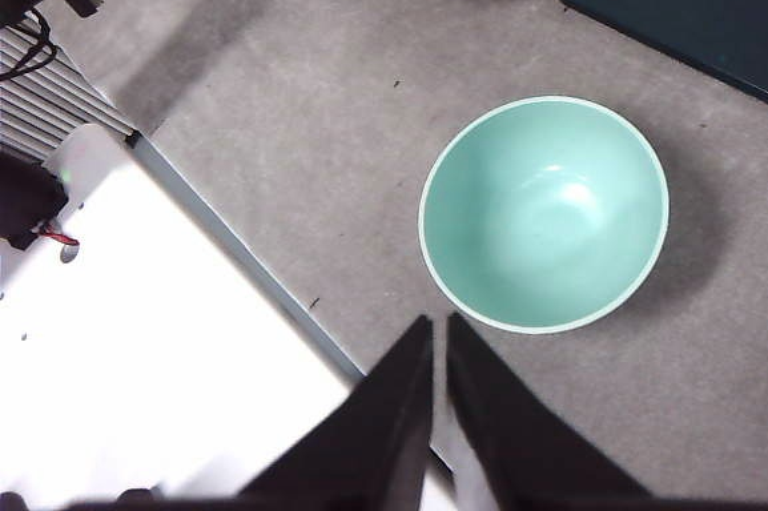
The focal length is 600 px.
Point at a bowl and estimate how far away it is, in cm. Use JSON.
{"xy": [542, 221], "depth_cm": 34.1}
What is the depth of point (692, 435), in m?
0.28
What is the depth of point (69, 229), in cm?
47.9
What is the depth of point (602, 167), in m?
0.32
